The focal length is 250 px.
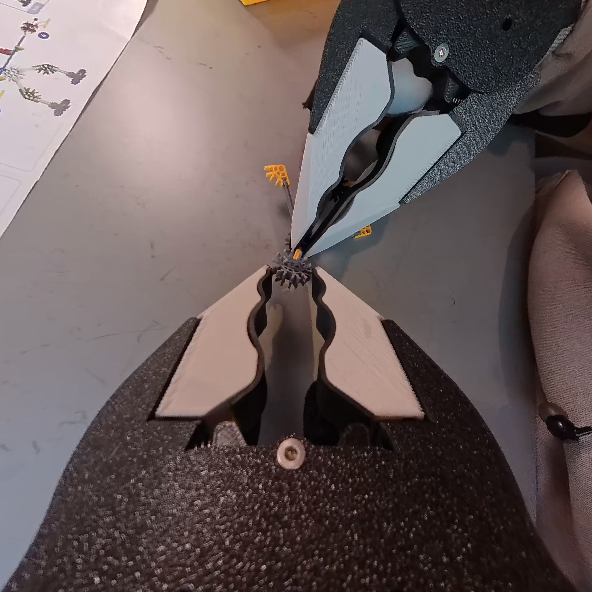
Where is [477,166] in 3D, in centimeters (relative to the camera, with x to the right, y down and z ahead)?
(16.7, -12.0, 22.9)

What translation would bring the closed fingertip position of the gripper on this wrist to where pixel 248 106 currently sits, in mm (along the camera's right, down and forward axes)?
(-38, -140, 50)

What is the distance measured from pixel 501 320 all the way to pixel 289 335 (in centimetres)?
16.3

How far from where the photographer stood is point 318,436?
146mm

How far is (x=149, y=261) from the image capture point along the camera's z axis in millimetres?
156

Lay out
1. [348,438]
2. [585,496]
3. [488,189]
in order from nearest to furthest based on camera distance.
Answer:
[348,438] < [585,496] < [488,189]

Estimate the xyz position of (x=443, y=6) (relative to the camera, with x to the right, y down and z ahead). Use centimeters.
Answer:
(5.8, -11.5, 9.8)

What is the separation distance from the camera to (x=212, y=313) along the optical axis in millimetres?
98

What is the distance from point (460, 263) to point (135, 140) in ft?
0.849

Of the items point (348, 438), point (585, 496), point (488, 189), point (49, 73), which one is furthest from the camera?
point (488, 189)

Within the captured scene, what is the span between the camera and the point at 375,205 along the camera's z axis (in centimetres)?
14.1

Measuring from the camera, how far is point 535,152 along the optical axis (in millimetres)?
257

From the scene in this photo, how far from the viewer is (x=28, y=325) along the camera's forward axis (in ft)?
0.444

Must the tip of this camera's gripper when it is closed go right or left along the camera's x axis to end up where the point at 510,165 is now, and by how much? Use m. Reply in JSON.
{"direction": "right", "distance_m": 0.204}

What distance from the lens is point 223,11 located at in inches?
8.90

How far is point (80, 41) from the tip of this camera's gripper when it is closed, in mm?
248

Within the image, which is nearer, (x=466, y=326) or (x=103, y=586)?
(x=103, y=586)

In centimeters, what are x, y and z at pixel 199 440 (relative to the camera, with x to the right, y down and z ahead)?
(-2.3, 3.5, 6.0)

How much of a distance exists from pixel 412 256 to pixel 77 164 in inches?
9.52

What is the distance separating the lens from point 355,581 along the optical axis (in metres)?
0.037

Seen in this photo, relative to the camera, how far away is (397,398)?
6.8 cm

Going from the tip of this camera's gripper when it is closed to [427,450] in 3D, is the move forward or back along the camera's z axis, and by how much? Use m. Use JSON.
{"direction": "back", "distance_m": 0.096}

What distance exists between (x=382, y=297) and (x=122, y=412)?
0.520 ft

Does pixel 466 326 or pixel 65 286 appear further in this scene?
pixel 466 326

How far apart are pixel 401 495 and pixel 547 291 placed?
0.681ft

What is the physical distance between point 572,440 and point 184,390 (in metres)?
0.206

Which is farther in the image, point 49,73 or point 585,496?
point 49,73
